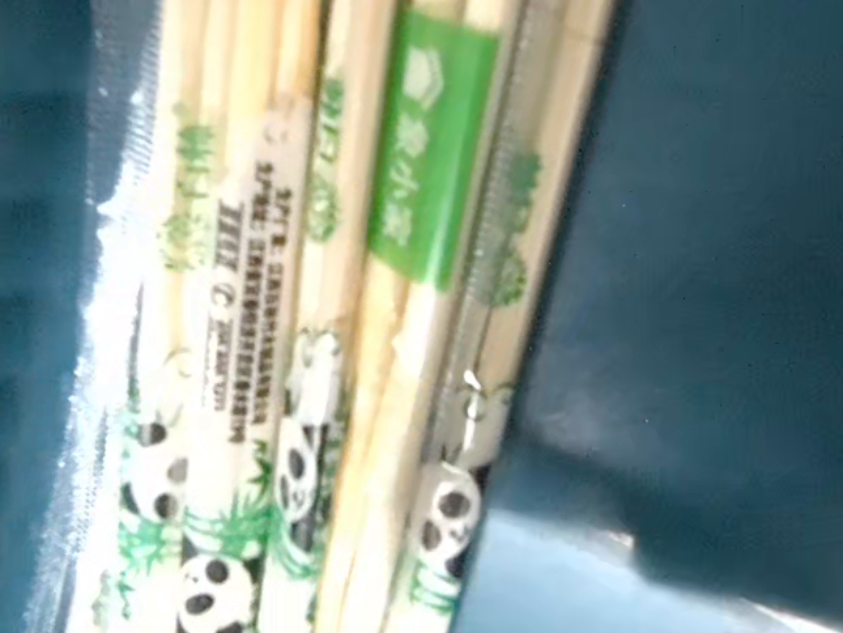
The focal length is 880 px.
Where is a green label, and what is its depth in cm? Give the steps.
Location: (443, 63)
Edge pixels: (402, 272), (451, 22)
Apparent size = sqrt((451 - 402)^2 + (272 - 22)^2) = 255 px
Real size: about 2.7 cm
Distance from the camera = focal length * real size / apparent size = 880 * 2.7 / 255 = 9.3 cm
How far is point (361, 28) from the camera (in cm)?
9.7
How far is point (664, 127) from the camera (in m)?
0.099
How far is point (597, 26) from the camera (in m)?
0.092
